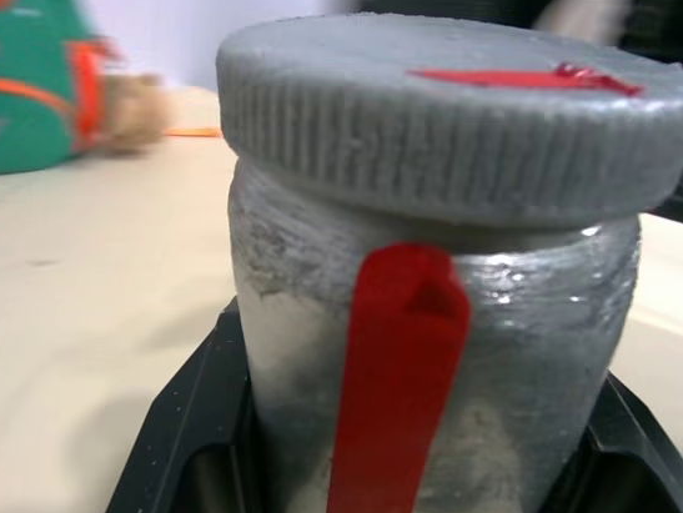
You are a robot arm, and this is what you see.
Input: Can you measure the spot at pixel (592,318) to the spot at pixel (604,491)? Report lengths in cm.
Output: 2.3cm or so.
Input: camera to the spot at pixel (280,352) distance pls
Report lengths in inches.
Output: Looks like 2.2in.
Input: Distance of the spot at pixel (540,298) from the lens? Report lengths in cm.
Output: Depth: 5.3cm.
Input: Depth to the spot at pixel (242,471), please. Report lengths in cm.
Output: I'd say 6.1cm.
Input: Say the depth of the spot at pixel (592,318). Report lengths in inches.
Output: Close to 2.2in.
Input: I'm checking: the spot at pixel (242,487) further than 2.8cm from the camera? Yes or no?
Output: yes
